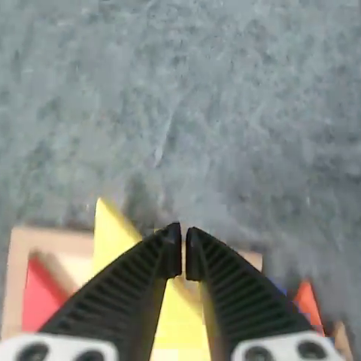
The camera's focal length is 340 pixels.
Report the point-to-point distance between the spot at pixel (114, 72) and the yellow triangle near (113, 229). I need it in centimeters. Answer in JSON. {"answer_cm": 8.0}
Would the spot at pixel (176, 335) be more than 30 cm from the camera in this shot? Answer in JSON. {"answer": false}
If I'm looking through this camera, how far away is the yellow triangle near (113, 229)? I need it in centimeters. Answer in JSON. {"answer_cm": 16.5}
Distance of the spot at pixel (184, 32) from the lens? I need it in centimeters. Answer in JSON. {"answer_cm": 17.2}
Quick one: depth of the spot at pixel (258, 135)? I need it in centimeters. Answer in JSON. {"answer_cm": 17.1}
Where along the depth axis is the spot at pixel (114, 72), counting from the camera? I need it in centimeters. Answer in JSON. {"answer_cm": 17.7}
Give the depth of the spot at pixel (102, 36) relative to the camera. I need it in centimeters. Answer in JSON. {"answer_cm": 17.6}
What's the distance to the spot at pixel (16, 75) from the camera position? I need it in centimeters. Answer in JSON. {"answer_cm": 18.2}
